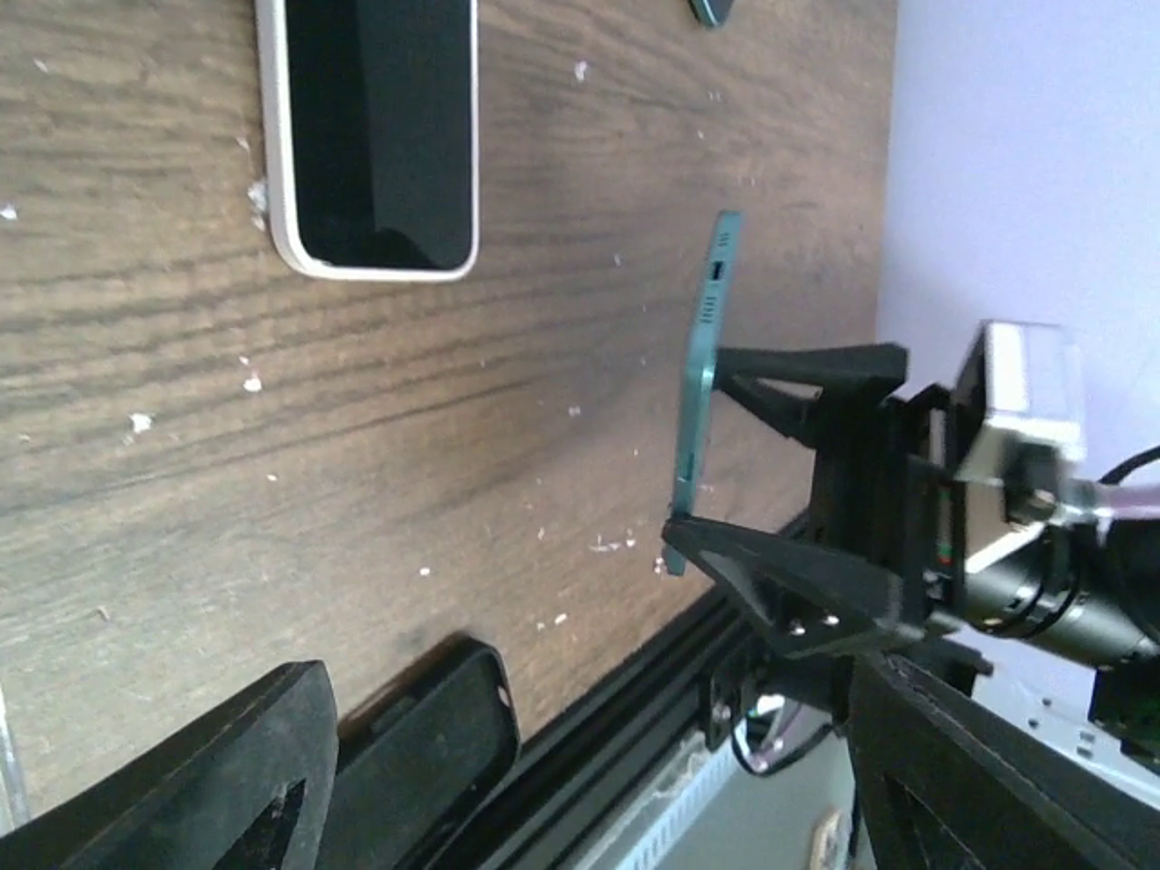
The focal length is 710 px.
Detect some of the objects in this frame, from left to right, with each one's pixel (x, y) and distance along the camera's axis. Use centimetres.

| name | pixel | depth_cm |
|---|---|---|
| white framed smartphone | [370, 107] | 22.0 |
| black smartphone | [434, 753] | 29.3 |

